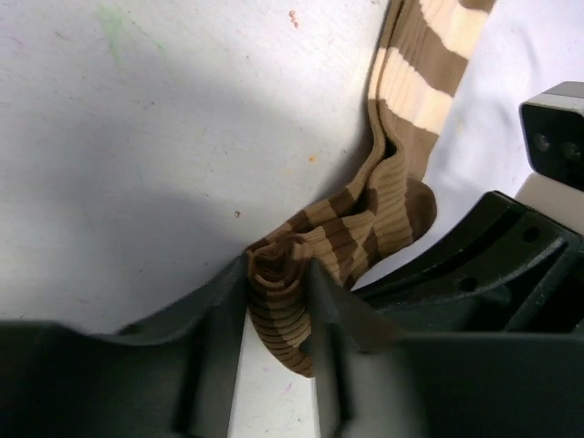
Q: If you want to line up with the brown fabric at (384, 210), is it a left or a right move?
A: right
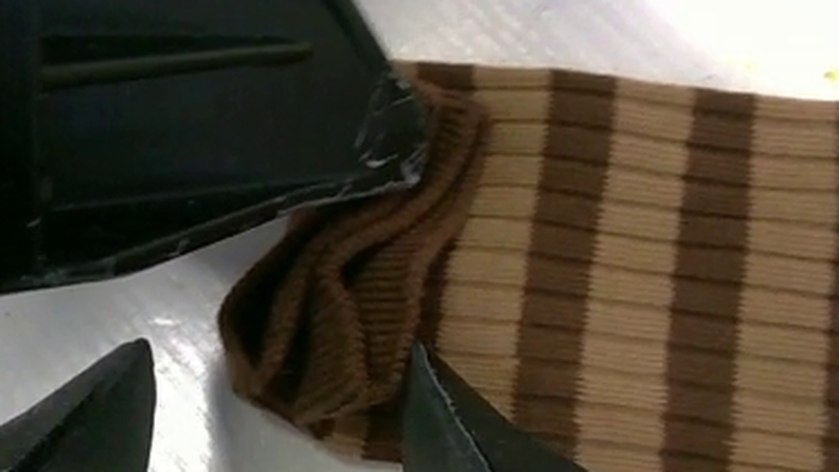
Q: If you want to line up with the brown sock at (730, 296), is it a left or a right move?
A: right
